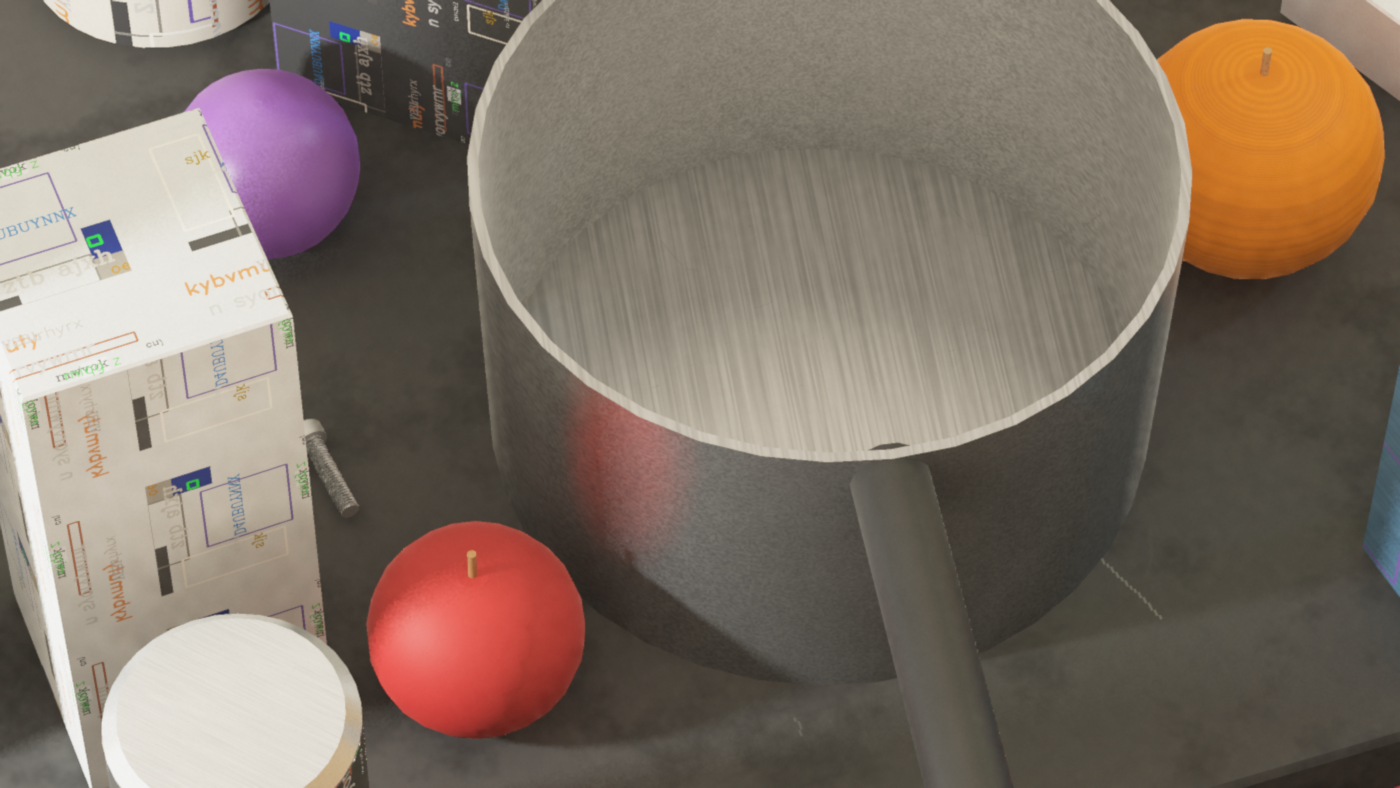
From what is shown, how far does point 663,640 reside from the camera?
1.405 m

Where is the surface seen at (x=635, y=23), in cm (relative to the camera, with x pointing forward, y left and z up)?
(144.0, 1.9, 10.8)

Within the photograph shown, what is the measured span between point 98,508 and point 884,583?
8.02 inches

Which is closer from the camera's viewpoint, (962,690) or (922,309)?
(962,690)

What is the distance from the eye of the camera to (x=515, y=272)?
1.455 m

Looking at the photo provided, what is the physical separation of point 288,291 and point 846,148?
0.176 metres

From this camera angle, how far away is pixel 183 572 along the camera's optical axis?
1.312 meters

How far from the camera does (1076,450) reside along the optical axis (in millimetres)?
1352

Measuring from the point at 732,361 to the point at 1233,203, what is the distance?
0.507ft

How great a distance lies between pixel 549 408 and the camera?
4.436 feet

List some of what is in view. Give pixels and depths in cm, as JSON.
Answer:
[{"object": "bolt", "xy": [328, 469], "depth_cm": 143.7}, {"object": "box", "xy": [144, 411], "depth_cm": 125.0}]

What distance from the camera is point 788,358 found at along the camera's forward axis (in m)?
1.465

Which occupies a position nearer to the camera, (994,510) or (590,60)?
(994,510)

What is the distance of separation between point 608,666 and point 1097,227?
0.200 m

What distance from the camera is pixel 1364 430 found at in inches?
57.32

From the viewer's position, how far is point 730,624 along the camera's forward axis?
1.384m

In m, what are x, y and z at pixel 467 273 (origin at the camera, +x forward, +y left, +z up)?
(1.488, 0.070, 0.036)

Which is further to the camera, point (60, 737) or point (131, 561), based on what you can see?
point (60, 737)
